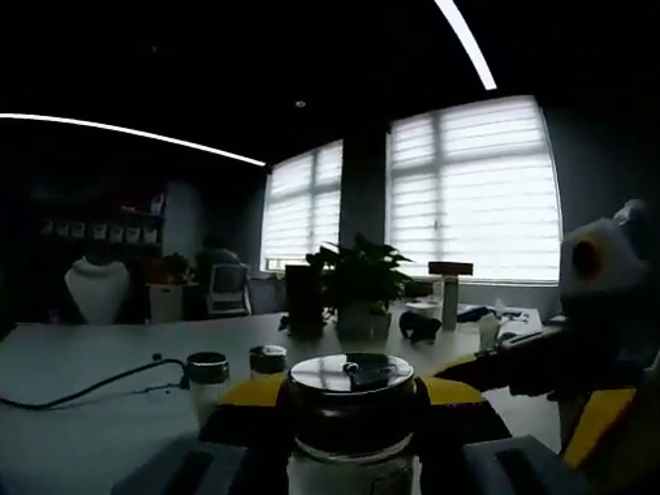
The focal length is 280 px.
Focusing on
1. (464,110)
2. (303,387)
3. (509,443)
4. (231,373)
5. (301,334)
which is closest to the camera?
(509,443)

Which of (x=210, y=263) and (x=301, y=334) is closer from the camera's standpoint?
(x=301, y=334)

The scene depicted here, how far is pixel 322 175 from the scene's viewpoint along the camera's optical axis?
3584 millimetres

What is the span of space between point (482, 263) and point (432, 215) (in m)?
0.664

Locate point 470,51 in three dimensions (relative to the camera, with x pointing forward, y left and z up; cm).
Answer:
(143.1, -98.1, 146.4)

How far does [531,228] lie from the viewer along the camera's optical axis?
1.805 meters

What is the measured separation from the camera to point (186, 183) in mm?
4609

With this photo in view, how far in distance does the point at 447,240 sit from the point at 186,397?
2.397 metres

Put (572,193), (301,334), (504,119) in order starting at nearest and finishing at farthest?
(301,334) < (572,193) < (504,119)

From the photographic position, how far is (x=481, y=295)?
2.046 meters

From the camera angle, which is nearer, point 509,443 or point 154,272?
point 509,443

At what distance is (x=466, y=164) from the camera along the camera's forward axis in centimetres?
224.3

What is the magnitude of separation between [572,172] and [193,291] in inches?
144.92

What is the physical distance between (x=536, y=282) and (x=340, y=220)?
2207mm

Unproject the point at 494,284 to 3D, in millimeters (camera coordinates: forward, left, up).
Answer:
(1976, -1361, -302)

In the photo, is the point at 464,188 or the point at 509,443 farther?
the point at 464,188

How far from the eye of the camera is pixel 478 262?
213.0 centimetres

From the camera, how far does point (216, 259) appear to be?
2.577 m

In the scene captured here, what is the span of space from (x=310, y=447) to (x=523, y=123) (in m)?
2.759

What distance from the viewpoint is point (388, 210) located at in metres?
2.782

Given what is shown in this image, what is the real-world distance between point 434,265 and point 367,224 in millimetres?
1252

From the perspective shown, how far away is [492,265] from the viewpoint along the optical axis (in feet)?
6.679

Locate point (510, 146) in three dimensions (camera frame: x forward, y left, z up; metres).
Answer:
(1.936, -1.585, 0.929)
